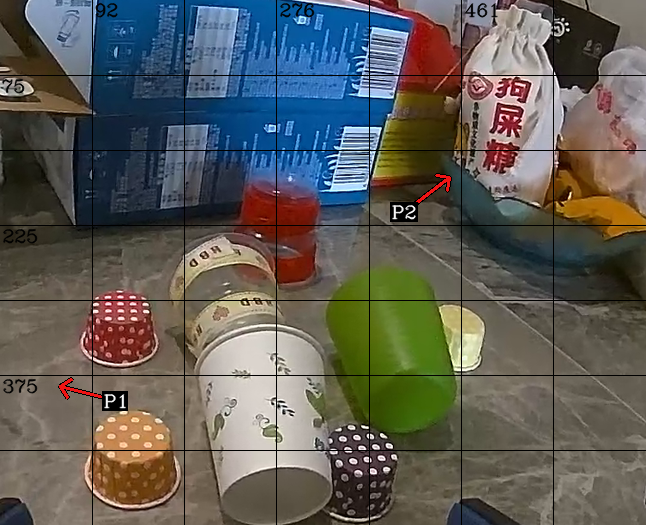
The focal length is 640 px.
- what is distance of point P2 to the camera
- Approximately 639 millimeters.
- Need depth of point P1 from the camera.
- It's roughly 349 millimeters from the lens.
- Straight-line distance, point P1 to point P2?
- 435 millimeters or so.
